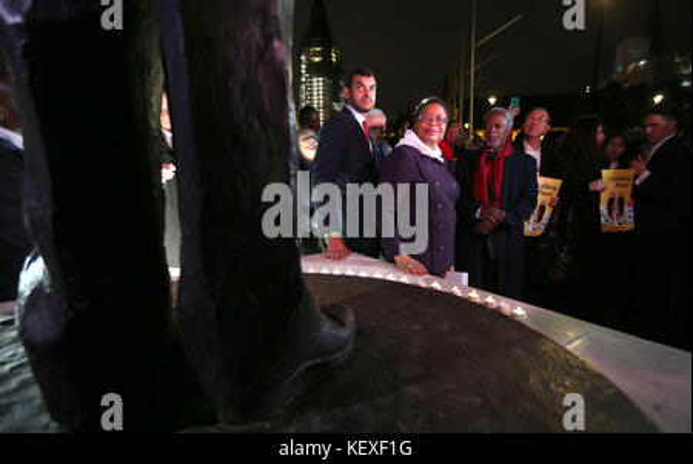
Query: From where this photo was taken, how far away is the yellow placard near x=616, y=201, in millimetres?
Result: 2644 mm
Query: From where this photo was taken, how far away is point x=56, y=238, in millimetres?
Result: 995 mm
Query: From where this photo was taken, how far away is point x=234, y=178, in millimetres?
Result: 1004 mm
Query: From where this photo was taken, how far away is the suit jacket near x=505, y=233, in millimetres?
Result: 2422 mm
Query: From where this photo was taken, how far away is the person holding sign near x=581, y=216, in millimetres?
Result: 2700 mm
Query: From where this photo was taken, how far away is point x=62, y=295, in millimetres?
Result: 1019 mm
